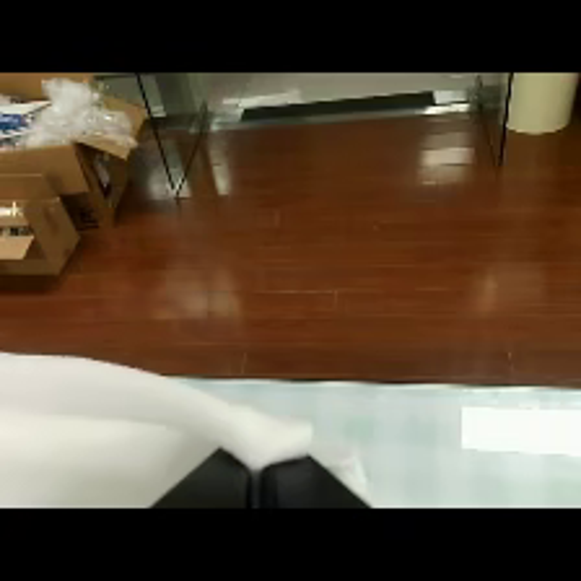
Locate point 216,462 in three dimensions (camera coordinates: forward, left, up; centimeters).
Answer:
(15.9, 1.0, -3.8)

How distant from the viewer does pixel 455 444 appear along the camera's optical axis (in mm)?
734

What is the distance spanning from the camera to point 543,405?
2.461 ft

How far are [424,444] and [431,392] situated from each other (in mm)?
79

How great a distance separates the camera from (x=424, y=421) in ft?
2.50

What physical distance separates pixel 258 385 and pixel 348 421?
0.468ft

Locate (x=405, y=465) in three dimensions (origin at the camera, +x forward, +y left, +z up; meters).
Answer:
(0.725, -0.187, -0.174)

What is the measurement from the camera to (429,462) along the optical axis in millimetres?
723

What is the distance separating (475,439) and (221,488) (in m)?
0.66

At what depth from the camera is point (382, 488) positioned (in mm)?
708

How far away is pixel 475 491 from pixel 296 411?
0.793 feet

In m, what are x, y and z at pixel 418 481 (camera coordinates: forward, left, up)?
(0.708, -0.198, -0.189)

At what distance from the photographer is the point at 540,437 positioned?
71.9 cm

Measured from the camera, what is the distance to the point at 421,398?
78.6 cm

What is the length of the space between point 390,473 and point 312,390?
0.526 feet

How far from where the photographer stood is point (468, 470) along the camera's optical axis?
2.323ft

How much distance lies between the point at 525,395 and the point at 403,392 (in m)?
0.15

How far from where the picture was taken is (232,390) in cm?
84.7
